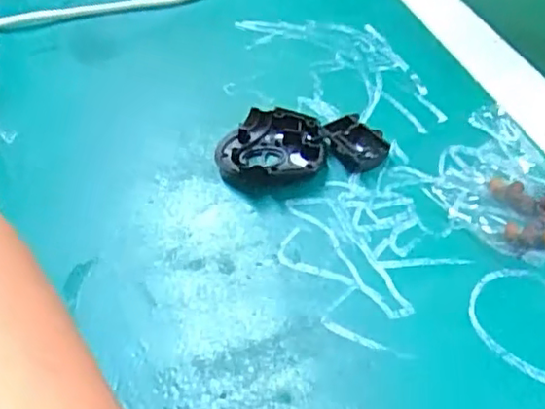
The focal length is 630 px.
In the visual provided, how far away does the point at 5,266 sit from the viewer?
263 millimetres

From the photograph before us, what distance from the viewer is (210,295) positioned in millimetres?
305

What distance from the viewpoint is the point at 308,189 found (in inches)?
13.58

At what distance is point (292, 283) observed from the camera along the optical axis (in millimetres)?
302

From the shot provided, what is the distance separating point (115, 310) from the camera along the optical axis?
0.304m

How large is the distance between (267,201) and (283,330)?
87mm

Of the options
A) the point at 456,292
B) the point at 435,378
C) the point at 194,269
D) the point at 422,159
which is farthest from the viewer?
the point at 422,159

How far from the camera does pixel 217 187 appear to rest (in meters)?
0.357

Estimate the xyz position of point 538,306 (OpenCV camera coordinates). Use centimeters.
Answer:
(11.9, 4.6, 27.2)

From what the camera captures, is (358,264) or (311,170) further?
(311,170)

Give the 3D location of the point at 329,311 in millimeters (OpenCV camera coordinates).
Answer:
(26, 49, 287)

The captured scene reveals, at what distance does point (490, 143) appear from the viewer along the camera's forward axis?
348mm

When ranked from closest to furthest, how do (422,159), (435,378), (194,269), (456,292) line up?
1. (435,378)
2. (456,292)
3. (194,269)
4. (422,159)

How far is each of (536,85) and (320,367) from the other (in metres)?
0.243

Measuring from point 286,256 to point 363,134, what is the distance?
0.306 ft

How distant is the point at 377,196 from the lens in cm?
33.5

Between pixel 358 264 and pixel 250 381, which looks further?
pixel 358 264

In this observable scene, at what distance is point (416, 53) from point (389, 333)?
0.221 meters

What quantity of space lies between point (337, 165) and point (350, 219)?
1.73 inches

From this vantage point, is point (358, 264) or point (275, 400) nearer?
point (275, 400)

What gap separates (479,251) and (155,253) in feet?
0.535

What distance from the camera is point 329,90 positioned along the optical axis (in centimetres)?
41.3

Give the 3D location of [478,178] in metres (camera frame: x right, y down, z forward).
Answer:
(0.111, -0.014, 0.333)
